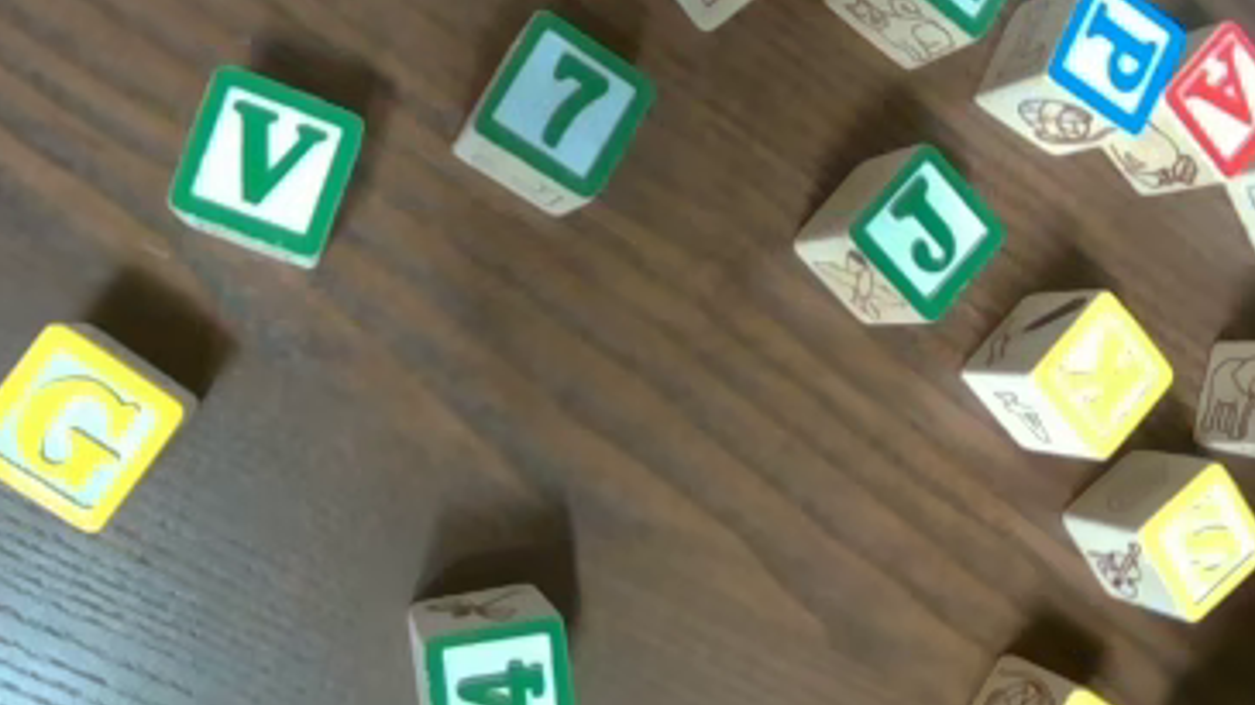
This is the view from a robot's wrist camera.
If an object sitting exactly at the photo's centre swapped places with the yellow cube at 67,438, which way would that object move, right or left?
A: right
B: left
=> B
If pixels are streamed from the bottom row upward, does the yellow cube at 67,438 arrive after the green-edged cube at 273,153?
A: yes
B: no
=> B
If the green-edged cube at 273,153 were pushed straight away from the yellow cube at 67,438, which way would it move from the camera's view, left or right?
A: right
B: left
=> A
Scanning this photo from bottom to top, which of the green-edged cube at 273,153 or the yellow cube at 67,438 do you reach last?
A: the green-edged cube
B: the yellow cube
=> A
